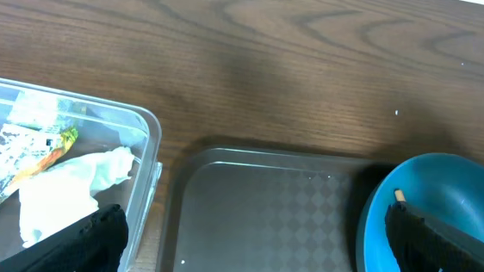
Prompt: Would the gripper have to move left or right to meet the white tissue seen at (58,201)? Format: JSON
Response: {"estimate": "left"}

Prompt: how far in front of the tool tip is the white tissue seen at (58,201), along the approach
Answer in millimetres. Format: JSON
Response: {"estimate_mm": 103}

